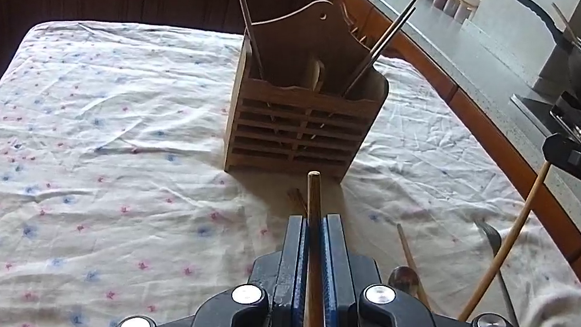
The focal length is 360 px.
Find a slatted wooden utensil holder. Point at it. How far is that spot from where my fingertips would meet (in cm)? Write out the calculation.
Where the fingertips would meet: at (309, 227), depth ≈ 13.1 cm
Slatted wooden utensil holder: at (283, 127), depth ≈ 36.2 cm
Ahead = object depth − fingertip depth = 36.2 − 13.1 = 23.1 cm
Right of the fingertips ≈ -2.6 cm
Down from the fingertips ≈ -4.0 cm
Straight-line distance = √(ahead² + right² + down²) = √(23.1² + (-2.6)² + (-4.0)²) = 23.6 cm
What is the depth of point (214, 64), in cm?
54.5
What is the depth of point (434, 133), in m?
0.592
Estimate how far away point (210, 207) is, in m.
0.337
